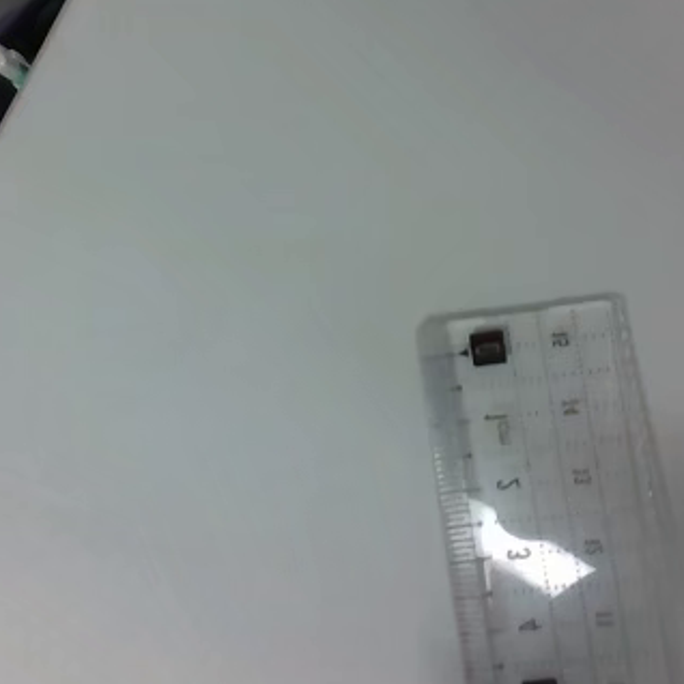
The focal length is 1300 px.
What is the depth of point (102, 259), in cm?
20.4
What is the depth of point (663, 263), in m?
0.19
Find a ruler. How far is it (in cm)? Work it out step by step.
Pixel: (547, 478)
Edge pixels: (451, 565), (662, 540)
Size in pixels = sqrt((662 - 451)**2 + (565 - 540)**2) = 212 px
Actual size ~ 3.1 cm
Depth = focal length * actual size / size in pixels = 1300 * 3.1 / 212 = 19.0 cm
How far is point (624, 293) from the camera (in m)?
0.19
